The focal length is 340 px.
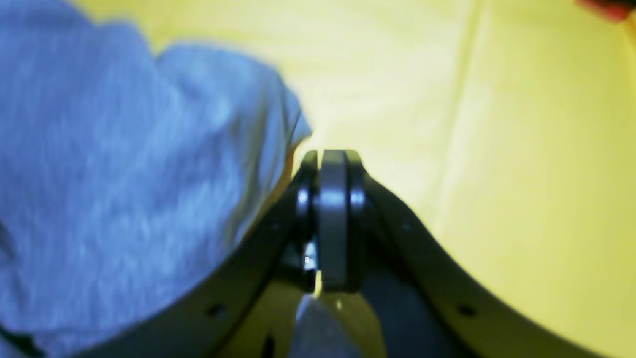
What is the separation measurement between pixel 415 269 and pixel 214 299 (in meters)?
0.04

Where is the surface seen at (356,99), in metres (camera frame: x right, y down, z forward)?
(0.030, -0.061, 0.259)

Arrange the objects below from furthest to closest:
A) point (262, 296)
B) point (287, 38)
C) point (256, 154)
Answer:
point (287, 38)
point (256, 154)
point (262, 296)

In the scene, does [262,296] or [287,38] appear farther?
[287,38]

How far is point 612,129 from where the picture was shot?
28.6 cm

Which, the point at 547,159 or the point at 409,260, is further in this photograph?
the point at 547,159

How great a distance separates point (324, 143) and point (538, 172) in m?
0.17

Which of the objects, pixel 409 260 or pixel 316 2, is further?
pixel 316 2

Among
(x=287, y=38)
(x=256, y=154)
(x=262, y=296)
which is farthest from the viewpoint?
(x=287, y=38)

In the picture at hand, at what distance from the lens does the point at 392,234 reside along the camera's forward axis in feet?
0.26

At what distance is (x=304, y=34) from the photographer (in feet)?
0.89

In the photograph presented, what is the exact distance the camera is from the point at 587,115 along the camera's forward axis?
288 millimetres

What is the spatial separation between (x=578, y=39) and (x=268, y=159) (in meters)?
0.33

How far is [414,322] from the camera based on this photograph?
0.214 feet

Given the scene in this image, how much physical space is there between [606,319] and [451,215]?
139mm

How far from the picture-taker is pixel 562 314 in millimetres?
229

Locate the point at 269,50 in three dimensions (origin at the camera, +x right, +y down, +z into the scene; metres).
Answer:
(-0.037, -0.099, 0.263)

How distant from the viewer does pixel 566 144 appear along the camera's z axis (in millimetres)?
274

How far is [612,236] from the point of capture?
253mm

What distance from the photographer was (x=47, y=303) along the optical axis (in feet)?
0.56

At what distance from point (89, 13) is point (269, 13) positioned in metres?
0.13

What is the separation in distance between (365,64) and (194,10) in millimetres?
137

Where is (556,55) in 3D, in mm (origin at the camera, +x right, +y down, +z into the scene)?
(225, -116, 305)
